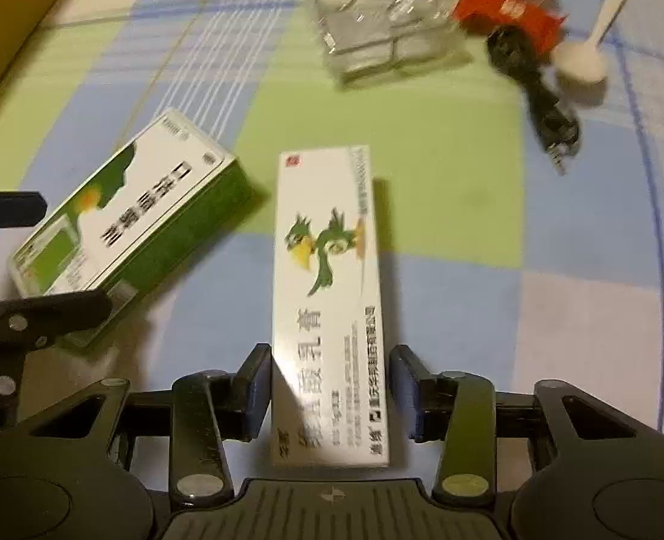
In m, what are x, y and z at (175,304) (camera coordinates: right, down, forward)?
(-0.072, 0.016, 0.198)

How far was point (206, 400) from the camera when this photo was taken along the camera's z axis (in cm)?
8.6

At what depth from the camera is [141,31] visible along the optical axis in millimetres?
284

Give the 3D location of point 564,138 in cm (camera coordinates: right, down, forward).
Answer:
(11.9, -6.6, 20.3)

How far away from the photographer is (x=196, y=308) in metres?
0.20

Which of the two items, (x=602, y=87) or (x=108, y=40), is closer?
(x=602, y=87)

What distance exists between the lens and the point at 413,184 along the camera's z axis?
0.21 metres

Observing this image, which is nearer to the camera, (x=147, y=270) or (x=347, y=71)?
(x=147, y=270)

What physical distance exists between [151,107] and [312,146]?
0.363 ft

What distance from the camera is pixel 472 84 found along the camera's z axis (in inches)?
9.04

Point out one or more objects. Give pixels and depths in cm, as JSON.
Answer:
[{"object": "cream box", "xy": [330, 300], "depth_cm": 14.3}]

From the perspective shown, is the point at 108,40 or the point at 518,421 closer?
the point at 518,421

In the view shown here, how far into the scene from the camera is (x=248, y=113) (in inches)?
9.35

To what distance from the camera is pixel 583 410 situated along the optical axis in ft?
0.25

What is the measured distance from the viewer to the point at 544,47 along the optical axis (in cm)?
22.4

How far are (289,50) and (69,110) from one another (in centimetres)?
15.9

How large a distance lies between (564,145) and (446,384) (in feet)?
0.55
